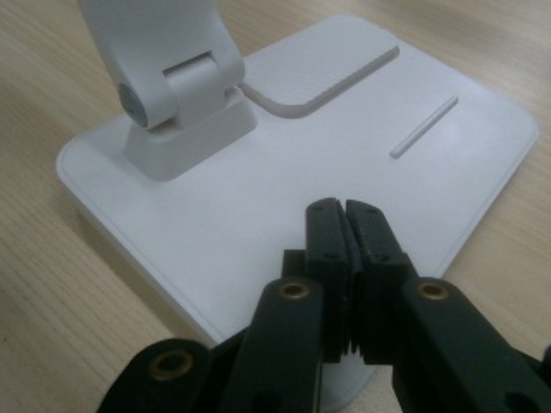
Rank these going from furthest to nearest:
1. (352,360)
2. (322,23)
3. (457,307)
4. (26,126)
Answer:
(322,23) > (26,126) > (352,360) > (457,307)

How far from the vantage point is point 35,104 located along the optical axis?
6.83 inches

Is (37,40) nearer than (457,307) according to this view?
No

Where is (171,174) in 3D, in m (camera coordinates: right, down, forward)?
(-0.034, -0.010, 0.126)

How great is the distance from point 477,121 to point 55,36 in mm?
219

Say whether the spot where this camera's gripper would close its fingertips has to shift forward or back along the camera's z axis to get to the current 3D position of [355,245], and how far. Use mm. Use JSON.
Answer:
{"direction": "back", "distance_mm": 29}

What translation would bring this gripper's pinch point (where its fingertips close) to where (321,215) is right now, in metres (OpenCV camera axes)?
(-0.007, -0.004, -0.022)

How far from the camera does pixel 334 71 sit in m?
0.16

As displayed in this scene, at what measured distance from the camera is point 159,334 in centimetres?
11.2

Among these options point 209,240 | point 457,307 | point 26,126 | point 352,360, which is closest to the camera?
point 457,307

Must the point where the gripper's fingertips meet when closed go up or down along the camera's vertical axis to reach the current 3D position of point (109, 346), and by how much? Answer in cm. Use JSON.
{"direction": "down", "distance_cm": 3.3}

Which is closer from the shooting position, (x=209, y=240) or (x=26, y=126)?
(x=209, y=240)

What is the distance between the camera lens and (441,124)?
0.15 meters

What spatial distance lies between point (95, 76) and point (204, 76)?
9.8 centimetres

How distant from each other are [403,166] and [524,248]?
0.184 ft

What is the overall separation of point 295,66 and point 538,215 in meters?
0.12

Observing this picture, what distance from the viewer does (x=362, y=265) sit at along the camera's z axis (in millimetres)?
74

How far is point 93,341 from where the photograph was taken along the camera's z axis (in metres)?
0.11

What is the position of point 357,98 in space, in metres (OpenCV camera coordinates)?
(0.036, -0.047, 0.160)

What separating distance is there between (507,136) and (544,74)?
0.10m

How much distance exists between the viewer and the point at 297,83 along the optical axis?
0.517 feet

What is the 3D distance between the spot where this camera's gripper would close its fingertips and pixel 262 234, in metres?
0.02

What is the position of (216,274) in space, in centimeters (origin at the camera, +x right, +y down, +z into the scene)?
(-1.7, 1.9, 10.8)

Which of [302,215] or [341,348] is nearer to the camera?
[341,348]

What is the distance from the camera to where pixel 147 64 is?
0.355 ft

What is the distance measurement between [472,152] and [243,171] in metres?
0.09

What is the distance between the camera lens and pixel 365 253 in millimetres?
75
